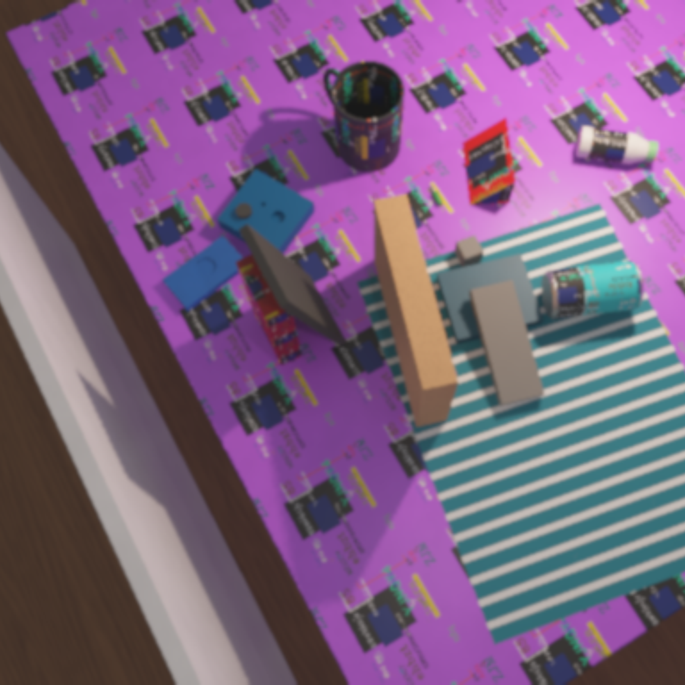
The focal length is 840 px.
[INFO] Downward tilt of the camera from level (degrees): 70
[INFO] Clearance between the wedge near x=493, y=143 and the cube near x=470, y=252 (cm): 6.3
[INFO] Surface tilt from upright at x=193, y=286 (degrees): 89
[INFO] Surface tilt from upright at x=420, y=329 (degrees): 90
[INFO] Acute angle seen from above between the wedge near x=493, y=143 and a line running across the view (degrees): 87
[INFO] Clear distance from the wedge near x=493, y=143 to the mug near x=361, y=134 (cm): 9.2
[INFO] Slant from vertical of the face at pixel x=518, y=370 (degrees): 79
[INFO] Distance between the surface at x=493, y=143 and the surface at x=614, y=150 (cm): 17.5
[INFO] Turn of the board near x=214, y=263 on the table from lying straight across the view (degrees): 40
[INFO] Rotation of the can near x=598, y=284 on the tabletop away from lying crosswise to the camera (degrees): 7
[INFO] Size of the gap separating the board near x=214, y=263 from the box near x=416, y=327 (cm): 17.8
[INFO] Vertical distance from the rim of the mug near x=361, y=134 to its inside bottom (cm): 12.6
